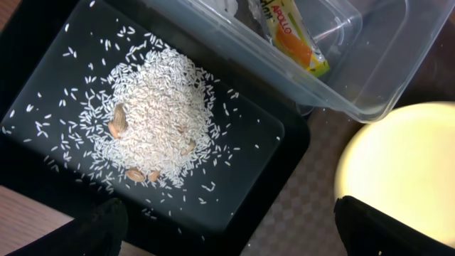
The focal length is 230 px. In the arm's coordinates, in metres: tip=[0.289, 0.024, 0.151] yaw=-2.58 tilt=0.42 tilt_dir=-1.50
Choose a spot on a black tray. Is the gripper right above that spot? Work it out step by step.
Black tray: pixel (223, 220)
Where the gripper would land: (198, 147)
Offset right in the image ≈ 0.029 m
Offset up in the image ≈ -0.088 m
Image right, in the arm's axes = (cos(yaw), sin(yaw)) = (cos(-2.58), sin(-2.58)) = (-0.846, -0.533)
Image up, in the arm's axes = (-sin(yaw), cos(yaw)) = (0.533, -0.846)
Move = offset right × image right + offset up × image up = 0.029 × (-0.846, -0.533) + (-0.088) × (0.533, -0.846) = (-0.071, 0.059) m
Target = tip + move = (0.289, 0.024) + (-0.071, 0.059) = (0.218, 0.083) m
Length of the move = √((-0.071)² + 0.059²) = 0.092 m
Lined up (within 0.02 m)? 0.092 ≥ 0.02, so no
